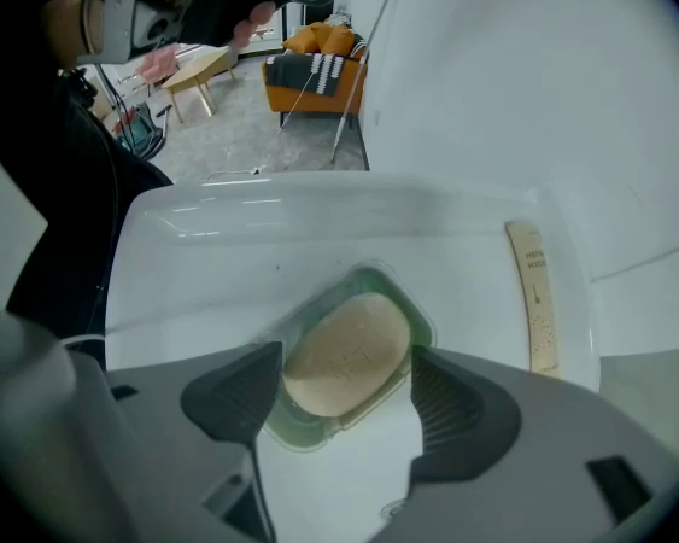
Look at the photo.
> Tell me which of the surface at (236, 124) and the surface at (380, 426) sits nearer to the lens.
the surface at (380, 426)
> Find a sink. Give the pixel, then the depth in centimeters.
(203, 261), 14 cm
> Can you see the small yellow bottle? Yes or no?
no
